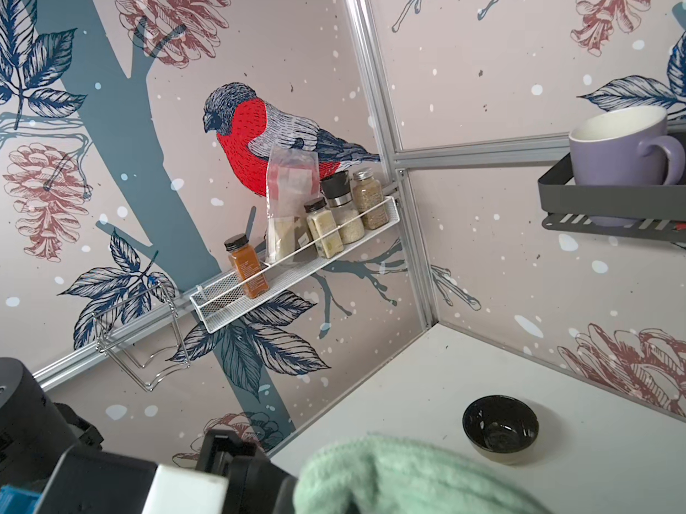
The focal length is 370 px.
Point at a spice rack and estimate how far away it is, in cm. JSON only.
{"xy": [219, 300], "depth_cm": 69.5}
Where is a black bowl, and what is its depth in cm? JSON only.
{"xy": [498, 420], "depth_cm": 64.9}
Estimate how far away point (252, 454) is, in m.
0.19
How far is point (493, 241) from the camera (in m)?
0.78
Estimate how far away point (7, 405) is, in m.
0.16
